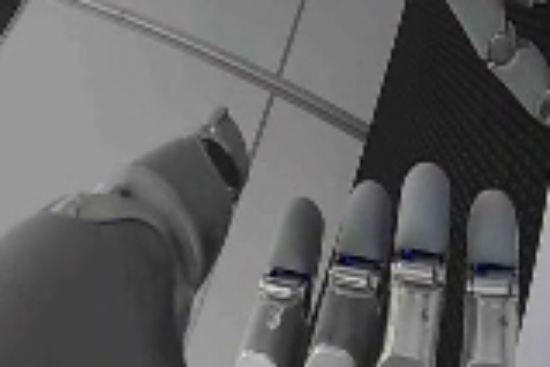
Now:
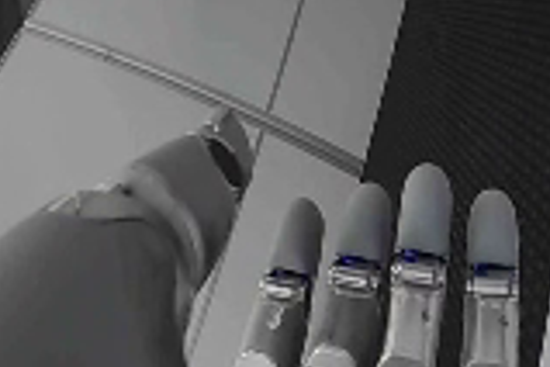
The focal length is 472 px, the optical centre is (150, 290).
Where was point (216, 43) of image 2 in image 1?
[227, 5]
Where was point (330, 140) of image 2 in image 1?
[339, 104]
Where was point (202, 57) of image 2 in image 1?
[213, 18]
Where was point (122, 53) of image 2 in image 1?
[134, 14]
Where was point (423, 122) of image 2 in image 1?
[428, 81]
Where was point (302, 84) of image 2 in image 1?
[311, 50]
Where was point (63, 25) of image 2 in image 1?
out of view
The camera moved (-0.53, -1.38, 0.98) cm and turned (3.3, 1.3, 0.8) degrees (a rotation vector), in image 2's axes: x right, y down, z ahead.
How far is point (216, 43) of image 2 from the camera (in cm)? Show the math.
Match in image 1: (227, 5)
Lens distortion: too large to triangulate
Depth ≈ 139.5 cm
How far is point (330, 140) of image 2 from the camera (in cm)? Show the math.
Match in image 1: (339, 104)
Lens distortion: too large to triangulate
Depth ≈ 128.5 cm
